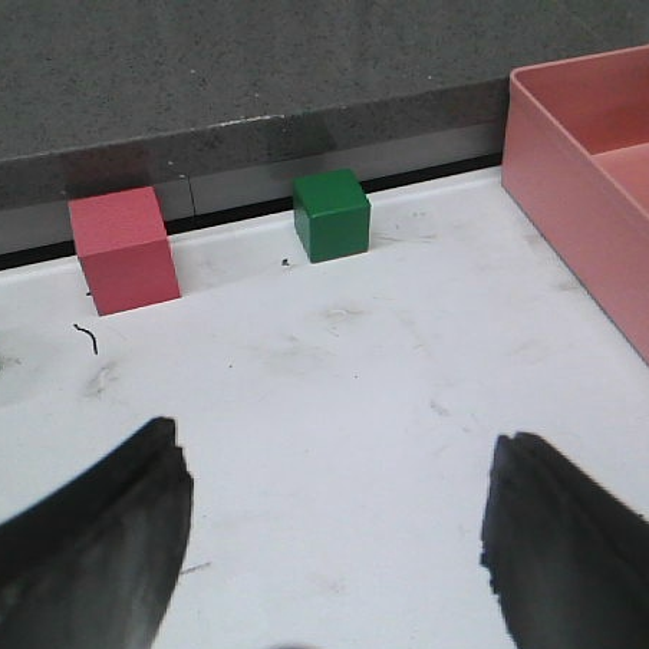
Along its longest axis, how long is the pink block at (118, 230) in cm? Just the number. 8.2
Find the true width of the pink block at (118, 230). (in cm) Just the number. 5.7
